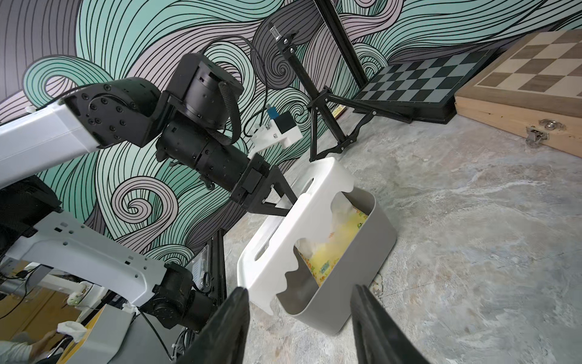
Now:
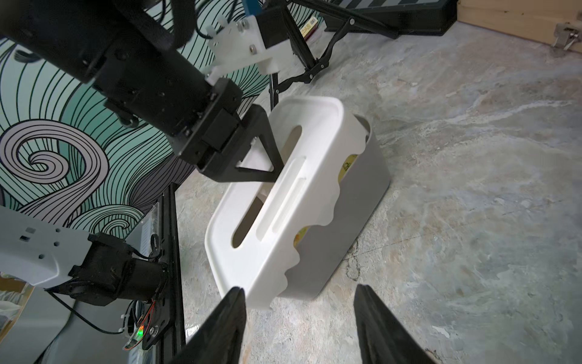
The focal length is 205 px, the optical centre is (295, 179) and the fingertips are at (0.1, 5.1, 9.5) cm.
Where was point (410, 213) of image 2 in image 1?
[425, 263]
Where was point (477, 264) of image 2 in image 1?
[480, 307]
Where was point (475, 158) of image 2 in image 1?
[475, 222]
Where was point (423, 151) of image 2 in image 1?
[434, 213]
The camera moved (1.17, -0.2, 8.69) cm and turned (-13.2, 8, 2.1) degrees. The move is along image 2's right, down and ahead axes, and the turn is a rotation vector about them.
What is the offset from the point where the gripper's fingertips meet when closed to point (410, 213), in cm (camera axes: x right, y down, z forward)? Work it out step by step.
In image 1: (425, 263)
Lens distortion: small
With the camera's turn undone = (425, 263) rotated by (13.2, -8, -2.1) degrees = (384, 204)
Disparity in x = 384 - 410 = -26 px
Pixels from centre = 384 - 295 = 89 px
Depth = (focal length * move right - pixels from centre * move ahead) / disparity = (205 * 1.17 - 89 * 8.69) / (-26) = (239.85 - 773.41) / (-26) = -533.56 / (-26) = 20.5 cm
Right of the camera ≈ 11.4 cm
Down from the camera ≈ 3.1 cm
From the fingertips = (right, down, depth) - fingertips = (11.4, 3.1, 20.5) - (0.1, 5.1, 9.5) = (11.3, -2.0, 11.0) cm
Would closing now pinch that exact spot? no
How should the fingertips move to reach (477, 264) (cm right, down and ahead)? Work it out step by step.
In image 1: (480, 307)
Lens distortion: small
With the camera's turn undone = (480, 307) rotated by (13.2, -8, -2.1) degrees = (422, 235)
Disparity in x = 422 - 477 = -55 px
Pixels from centre = 422 - 295 = 127 px
Depth = (focal length * move right - pixels from centre * move ahead) / disparity = (205 * 1.17 - 127 * 8.69) / (-55) = (239.85 - 1103.63) / (-55) = -863.78 / (-55) = 15.7 cm
Right of the camera ≈ 14.0 cm
Down from the camera ≈ 6.0 cm
From the fingertips = (right, down, depth) - fingertips = (14.0, 6.0, 15.7) - (0.1, 5.1, 9.5) = (13.9, 0.9, 6.2) cm
Would closing now pinch that exact spot? no
